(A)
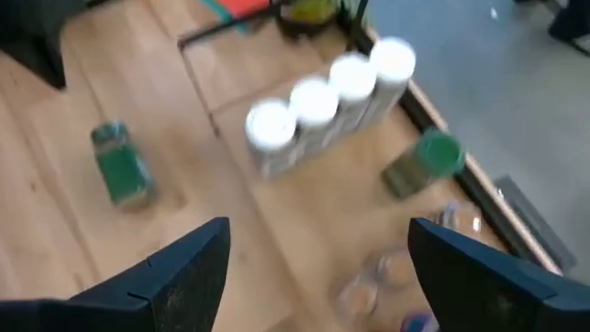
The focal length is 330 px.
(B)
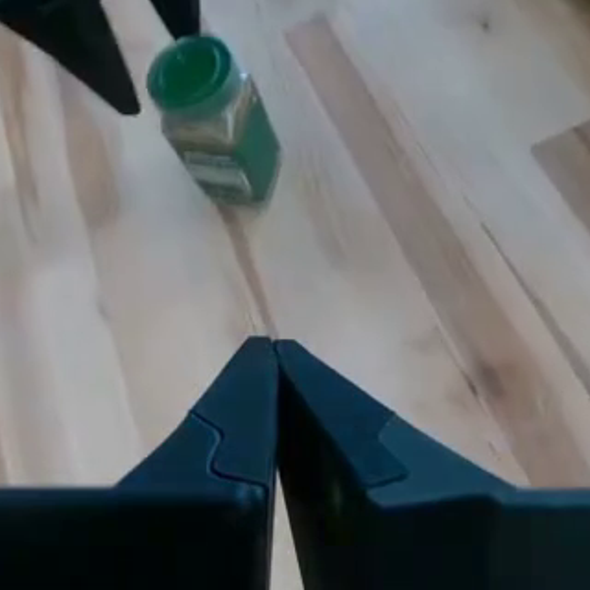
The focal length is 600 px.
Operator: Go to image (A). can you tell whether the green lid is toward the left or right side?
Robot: right
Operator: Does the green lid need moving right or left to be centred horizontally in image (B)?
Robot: right
